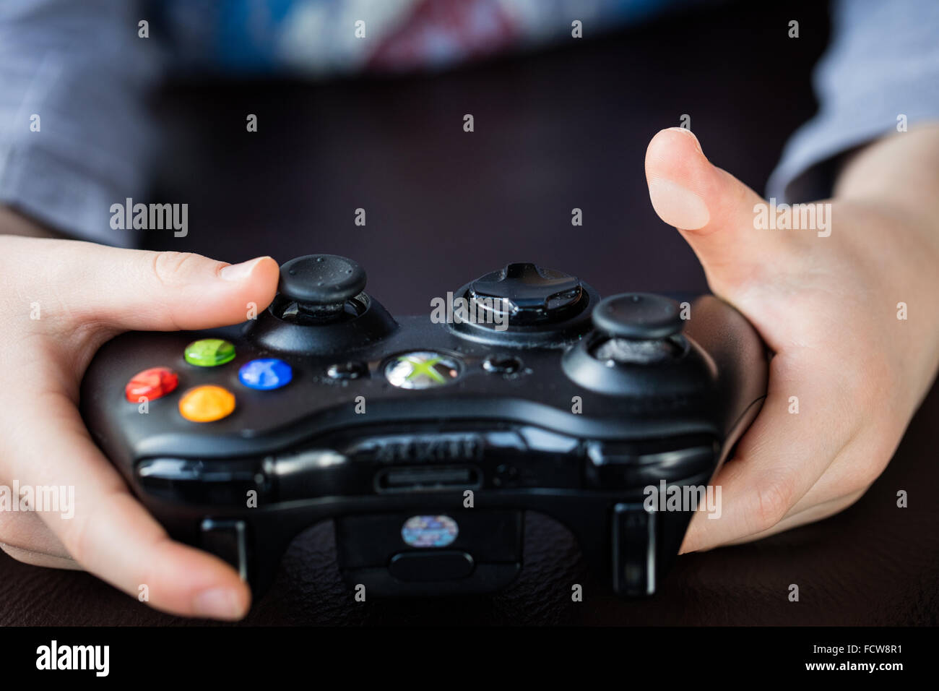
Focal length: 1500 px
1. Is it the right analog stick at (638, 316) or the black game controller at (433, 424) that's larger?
black game controller
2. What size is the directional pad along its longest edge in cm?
2.8
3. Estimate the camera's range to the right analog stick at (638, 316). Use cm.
32.9
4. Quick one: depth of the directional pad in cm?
35.2
